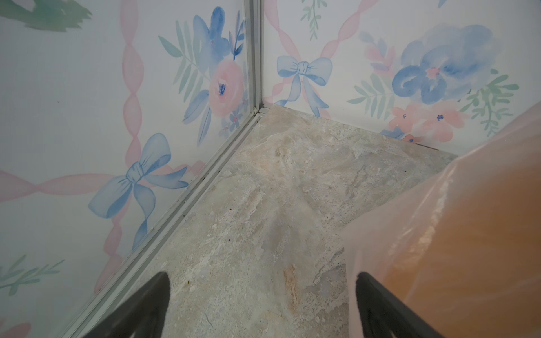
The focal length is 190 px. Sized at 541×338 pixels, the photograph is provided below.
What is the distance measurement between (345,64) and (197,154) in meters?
0.388

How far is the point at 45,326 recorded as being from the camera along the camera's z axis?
0.237 meters

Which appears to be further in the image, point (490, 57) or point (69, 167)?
point (490, 57)

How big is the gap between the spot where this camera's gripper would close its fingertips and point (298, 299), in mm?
202

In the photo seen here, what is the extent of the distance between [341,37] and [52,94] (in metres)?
0.473

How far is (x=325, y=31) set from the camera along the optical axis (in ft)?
1.341

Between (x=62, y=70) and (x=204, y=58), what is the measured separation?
0.217 m

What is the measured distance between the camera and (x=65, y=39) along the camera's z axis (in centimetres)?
17.8

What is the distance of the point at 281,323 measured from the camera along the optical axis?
24.2 cm

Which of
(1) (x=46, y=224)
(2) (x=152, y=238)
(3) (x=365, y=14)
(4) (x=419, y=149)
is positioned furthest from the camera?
(4) (x=419, y=149)

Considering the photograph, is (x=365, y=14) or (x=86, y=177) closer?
(x=86, y=177)

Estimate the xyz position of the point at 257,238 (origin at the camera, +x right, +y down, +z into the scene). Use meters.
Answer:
(-0.015, 0.100, 0.309)

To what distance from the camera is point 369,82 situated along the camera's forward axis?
438mm

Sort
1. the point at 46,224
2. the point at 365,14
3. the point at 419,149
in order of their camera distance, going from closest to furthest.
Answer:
the point at 46,224, the point at 365,14, the point at 419,149

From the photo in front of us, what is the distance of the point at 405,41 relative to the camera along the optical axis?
1.205ft

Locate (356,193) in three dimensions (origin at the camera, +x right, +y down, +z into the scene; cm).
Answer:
(17.1, 3.8, 36.1)

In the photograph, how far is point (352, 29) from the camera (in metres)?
0.388

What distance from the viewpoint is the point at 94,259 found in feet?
0.881

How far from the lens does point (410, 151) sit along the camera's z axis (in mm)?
431

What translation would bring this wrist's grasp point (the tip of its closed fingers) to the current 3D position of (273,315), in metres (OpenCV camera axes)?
(0.008, 0.125, 0.152)

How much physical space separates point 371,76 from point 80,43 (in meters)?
0.494

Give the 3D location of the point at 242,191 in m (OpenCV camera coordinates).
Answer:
(-0.047, 0.034, 0.366)

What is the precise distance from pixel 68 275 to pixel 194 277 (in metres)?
0.155

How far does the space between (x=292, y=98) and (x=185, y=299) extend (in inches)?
19.55

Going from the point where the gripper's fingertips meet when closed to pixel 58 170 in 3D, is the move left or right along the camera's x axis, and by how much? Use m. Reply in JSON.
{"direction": "left", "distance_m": 0.223}

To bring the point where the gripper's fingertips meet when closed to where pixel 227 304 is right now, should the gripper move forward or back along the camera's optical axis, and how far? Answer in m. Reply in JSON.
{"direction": "forward", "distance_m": 0.159}

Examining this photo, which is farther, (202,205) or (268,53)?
(268,53)
